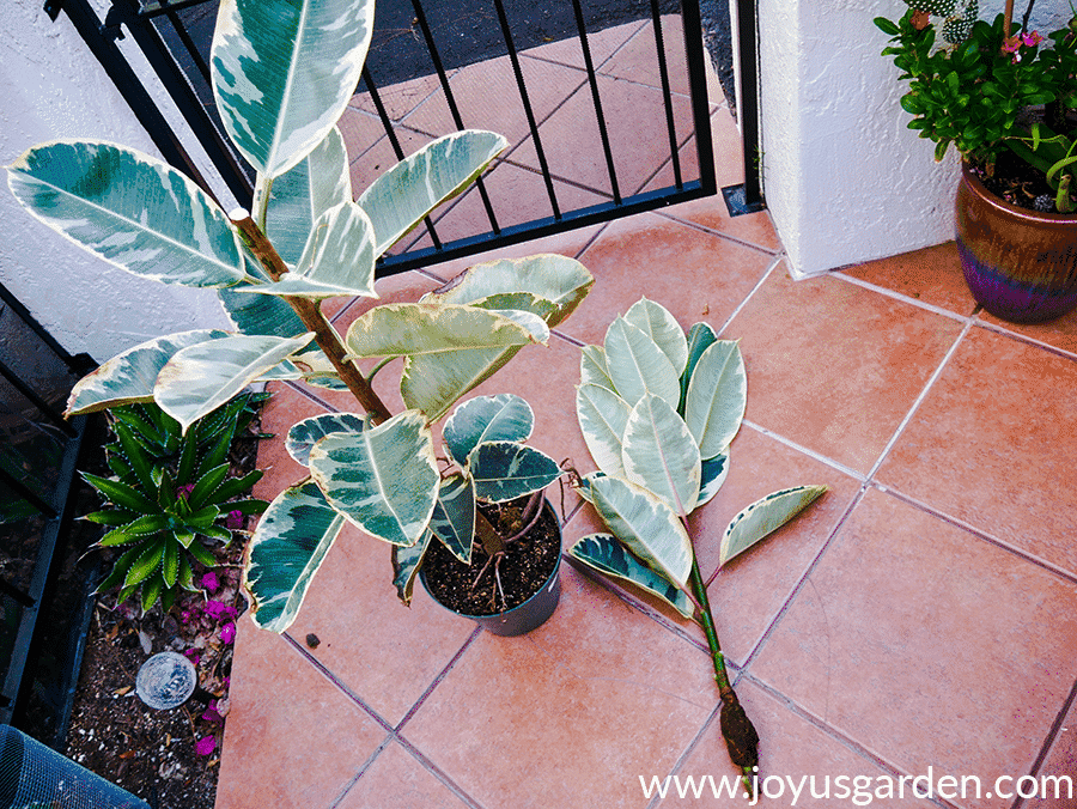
the rubber plant leaf at pixel (129, 212)/the variegated rubber plant at pixel (669, 470) farther from lens: the variegated rubber plant
depth at the plant stem at pixel (311, 318): 0.9 m
the black plastic nursery pot at pixel (523, 609) / the rubber plant leaf at pixel (129, 212) distance: 0.7 m
the black plastic nursery pot at pixel (523, 609) z-depth: 1.2 m
the terracotta floor tile at pixel (835, 363) depth from viewpoint: 1.5 m
distance from camera to pixel (22, 237): 1.4 m
